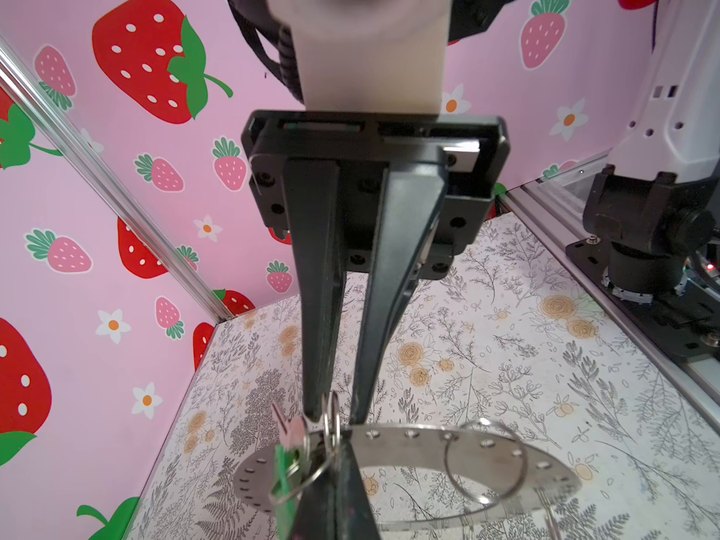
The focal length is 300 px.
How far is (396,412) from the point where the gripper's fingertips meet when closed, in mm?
333

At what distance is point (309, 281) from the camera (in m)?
0.097

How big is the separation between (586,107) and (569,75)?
0.068m

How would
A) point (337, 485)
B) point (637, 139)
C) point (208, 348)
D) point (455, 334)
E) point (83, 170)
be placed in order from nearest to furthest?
point (337, 485) < point (637, 139) < point (455, 334) < point (83, 170) < point (208, 348)

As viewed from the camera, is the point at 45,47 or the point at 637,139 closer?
the point at 637,139

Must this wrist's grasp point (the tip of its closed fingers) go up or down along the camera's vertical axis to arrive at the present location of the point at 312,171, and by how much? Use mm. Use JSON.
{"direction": "up", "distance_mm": 87}

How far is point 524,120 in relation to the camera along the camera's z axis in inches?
23.18

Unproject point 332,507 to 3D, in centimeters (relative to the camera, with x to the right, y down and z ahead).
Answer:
(-0.6, 5.0, 6.6)

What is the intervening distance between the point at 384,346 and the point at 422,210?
4.3cm

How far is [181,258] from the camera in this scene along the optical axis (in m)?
0.705

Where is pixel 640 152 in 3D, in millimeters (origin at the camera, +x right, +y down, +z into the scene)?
(259, -101, 309)

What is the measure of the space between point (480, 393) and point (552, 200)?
1.264 feet

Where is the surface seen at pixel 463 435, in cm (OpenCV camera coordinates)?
(2.9, 4.5, 8.7)

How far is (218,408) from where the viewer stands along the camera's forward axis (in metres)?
0.524

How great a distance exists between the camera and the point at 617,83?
1.848ft

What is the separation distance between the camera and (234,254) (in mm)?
713

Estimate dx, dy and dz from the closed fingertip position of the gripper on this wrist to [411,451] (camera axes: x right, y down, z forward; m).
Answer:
(0.024, -0.003, 0.001)

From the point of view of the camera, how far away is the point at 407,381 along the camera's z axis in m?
0.423

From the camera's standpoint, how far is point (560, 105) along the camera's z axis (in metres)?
0.579

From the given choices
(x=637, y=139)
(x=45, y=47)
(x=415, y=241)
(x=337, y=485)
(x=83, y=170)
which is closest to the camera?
(x=337, y=485)

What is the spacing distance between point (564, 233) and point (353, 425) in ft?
1.781

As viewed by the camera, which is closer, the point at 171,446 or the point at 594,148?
the point at 171,446

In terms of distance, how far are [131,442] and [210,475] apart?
0.186m

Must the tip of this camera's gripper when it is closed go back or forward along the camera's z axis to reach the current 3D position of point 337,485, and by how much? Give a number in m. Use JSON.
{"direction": "back", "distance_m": 0.021}

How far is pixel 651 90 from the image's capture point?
0.295 m

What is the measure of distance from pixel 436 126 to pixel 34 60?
75.5 cm

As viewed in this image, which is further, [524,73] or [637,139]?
[524,73]
